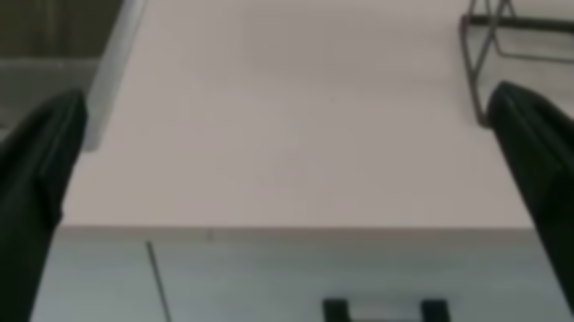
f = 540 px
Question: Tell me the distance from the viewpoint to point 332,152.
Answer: 38.6 cm

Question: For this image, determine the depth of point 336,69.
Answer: 45.7 cm

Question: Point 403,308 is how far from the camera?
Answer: 44.0 cm

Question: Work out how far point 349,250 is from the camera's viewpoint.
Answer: 36.8 cm

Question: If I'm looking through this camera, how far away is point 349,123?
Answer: 40.9 cm

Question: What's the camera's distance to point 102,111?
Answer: 41.7 cm

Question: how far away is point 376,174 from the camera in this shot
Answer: 37.3 cm

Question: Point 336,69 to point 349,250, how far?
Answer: 16.5 cm

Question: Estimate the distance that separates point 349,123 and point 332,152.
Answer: 3.5 cm

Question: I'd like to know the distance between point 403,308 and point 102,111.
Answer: 28.9 cm

